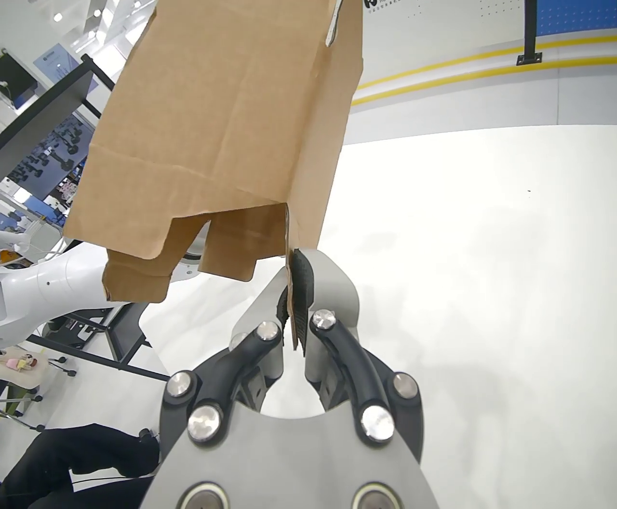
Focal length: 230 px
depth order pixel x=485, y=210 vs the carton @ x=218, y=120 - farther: pixel x=485, y=210
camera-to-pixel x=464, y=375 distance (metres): 0.209
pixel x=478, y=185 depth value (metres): 0.306
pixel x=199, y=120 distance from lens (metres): 0.096
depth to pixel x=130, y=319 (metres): 0.894
